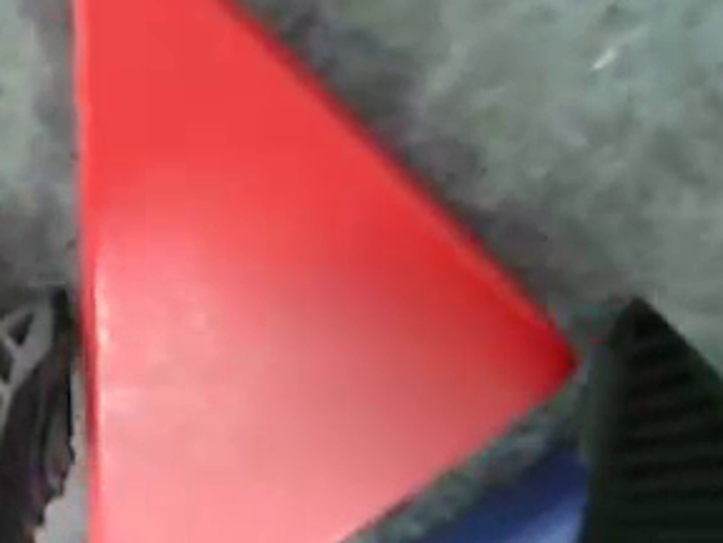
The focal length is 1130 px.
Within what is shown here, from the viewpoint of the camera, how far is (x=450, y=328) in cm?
11.6

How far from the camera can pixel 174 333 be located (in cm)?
11.1

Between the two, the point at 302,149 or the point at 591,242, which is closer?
the point at 302,149

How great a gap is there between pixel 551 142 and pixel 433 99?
0.044 ft

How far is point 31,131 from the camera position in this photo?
0.11 metres

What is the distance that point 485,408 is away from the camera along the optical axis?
12.1cm

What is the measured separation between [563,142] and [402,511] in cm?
5.0

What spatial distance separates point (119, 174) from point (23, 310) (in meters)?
0.02

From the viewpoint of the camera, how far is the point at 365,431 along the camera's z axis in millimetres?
120

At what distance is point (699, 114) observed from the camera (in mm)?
119

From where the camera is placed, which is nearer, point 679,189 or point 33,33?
point 33,33

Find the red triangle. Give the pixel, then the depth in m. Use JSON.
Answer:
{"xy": [237, 312], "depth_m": 0.111}

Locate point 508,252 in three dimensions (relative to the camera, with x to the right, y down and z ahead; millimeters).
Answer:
(15, -2, 124)

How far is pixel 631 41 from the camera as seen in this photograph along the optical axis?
11.4 cm

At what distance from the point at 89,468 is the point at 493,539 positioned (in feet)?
0.15

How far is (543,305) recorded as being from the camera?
0.421 feet

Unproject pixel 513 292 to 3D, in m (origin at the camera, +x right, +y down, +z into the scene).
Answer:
(0.015, 0.002, 0.116)
